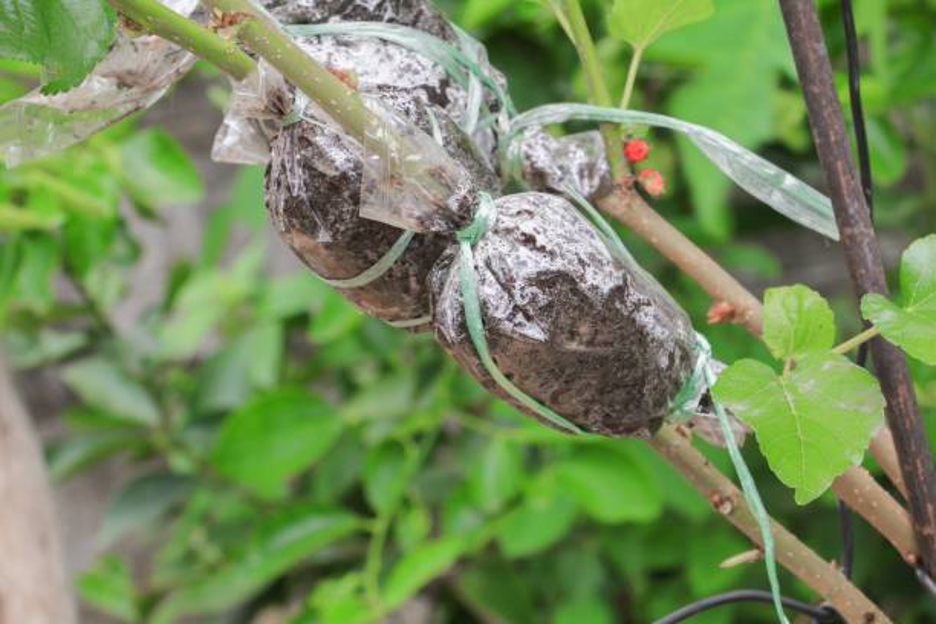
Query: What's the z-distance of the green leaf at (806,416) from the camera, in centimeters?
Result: 57.5
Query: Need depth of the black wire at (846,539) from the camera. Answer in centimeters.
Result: 69.3
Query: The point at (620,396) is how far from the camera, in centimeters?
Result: 60.4
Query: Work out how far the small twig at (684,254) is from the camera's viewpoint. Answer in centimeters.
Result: 66.1
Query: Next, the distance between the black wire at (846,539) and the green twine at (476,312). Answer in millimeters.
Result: 196
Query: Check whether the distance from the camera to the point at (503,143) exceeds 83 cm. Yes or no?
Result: no
